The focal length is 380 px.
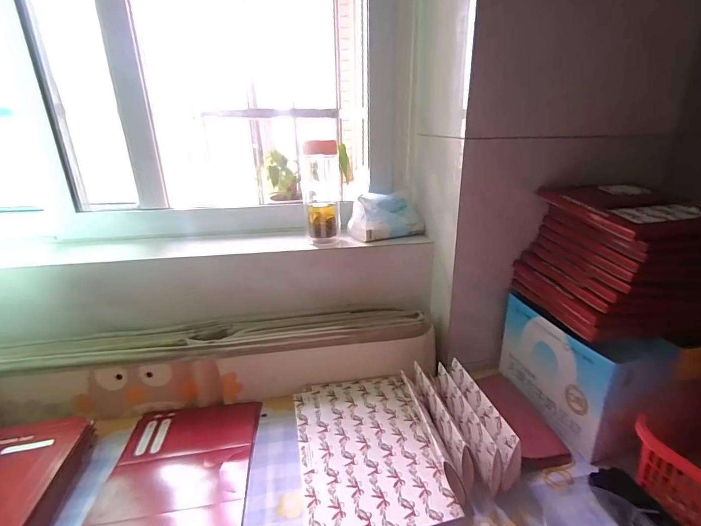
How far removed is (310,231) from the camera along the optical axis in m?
0.715

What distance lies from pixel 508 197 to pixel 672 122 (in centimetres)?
28.5

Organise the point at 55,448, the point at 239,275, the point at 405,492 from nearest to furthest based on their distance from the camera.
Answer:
the point at 405,492, the point at 55,448, the point at 239,275

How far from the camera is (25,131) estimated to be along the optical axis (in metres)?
0.645

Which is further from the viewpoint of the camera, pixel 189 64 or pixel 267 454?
pixel 189 64

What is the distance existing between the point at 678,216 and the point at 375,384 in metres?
0.496

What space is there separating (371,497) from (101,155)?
796 mm

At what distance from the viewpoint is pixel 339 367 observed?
0.666m

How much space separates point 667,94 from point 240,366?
0.825 meters

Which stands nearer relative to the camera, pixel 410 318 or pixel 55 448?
pixel 55 448

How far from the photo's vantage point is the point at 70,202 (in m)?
0.731

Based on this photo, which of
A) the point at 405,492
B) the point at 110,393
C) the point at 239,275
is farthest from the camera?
the point at 239,275

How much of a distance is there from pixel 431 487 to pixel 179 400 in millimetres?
414

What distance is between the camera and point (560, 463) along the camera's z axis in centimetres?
49.4

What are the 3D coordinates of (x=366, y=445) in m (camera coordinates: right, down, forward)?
(0.024, 0.254, 0.520)

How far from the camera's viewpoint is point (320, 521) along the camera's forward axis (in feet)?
1.384

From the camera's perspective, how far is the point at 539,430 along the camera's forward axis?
1.790 feet

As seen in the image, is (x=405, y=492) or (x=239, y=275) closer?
(x=405, y=492)

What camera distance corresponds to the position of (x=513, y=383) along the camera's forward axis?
650mm

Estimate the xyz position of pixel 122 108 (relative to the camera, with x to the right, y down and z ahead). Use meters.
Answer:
(-0.421, -0.288, 0.752)

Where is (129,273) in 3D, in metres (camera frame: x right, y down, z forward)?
(-0.407, 0.020, 0.737)

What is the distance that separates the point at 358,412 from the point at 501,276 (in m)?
0.344

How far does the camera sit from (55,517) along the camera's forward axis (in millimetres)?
463
